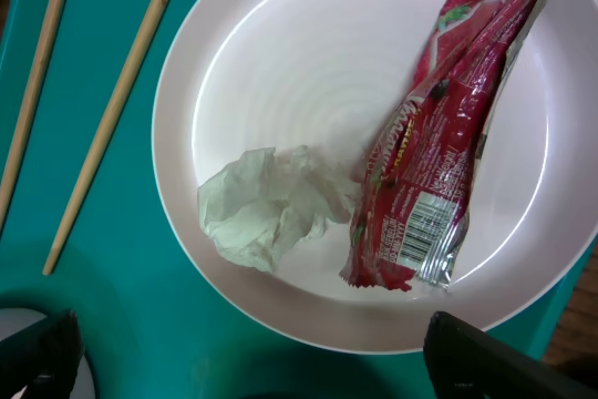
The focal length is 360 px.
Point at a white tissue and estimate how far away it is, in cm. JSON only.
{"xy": [272, 195], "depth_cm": 14.3}
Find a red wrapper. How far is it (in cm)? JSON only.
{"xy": [408, 225], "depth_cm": 14.9}
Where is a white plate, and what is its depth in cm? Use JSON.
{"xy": [288, 71], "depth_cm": 17.2}
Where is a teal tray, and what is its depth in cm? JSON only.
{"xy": [177, 347], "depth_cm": 19.8}
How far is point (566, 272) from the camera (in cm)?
13.0
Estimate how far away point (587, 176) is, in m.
0.135
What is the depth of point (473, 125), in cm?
13.9
